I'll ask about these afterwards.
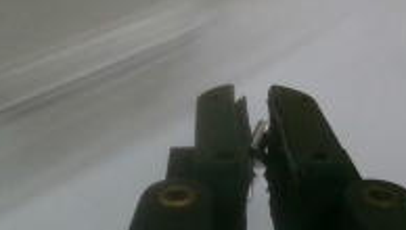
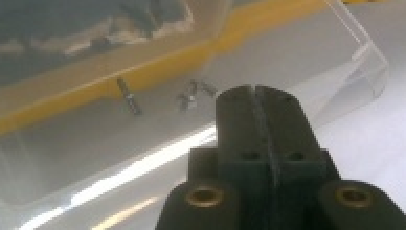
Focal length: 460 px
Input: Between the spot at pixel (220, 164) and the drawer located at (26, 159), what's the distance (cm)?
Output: 15.5
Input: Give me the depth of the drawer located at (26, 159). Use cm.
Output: 21.1
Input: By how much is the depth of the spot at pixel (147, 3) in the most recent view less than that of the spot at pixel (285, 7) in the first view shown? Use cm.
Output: 5.0
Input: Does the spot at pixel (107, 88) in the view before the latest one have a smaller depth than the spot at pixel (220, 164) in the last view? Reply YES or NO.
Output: NO
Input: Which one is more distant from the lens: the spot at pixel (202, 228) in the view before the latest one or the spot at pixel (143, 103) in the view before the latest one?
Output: spot at pixel (143, 103) in the view before the latest one
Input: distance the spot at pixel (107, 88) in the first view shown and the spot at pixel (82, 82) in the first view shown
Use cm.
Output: 1.0
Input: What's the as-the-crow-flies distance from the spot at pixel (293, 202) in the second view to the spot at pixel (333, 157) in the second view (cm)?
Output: 17.1
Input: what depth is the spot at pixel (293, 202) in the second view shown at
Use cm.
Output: 8.0
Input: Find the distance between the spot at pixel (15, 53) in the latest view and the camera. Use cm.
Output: 16.4
